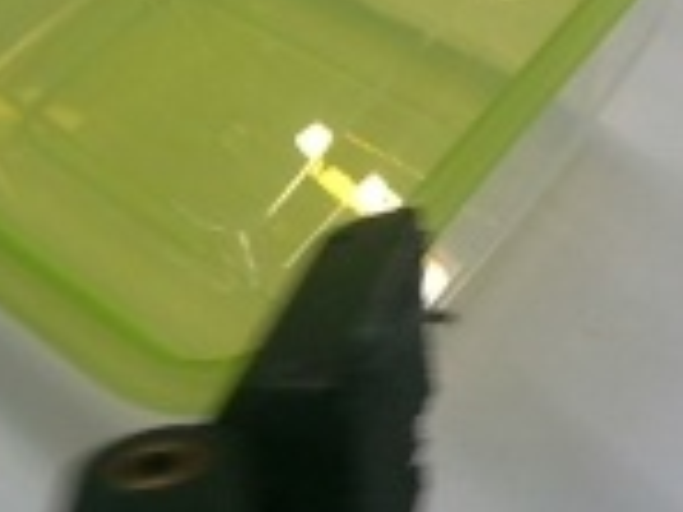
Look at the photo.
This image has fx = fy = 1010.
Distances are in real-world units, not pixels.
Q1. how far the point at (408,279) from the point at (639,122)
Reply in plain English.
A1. About 119 mm.

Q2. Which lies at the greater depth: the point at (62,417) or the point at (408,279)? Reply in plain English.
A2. The farther one is the point at (62,417).

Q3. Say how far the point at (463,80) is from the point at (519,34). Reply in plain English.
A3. I get 16 mm.

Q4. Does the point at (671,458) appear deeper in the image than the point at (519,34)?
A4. nope

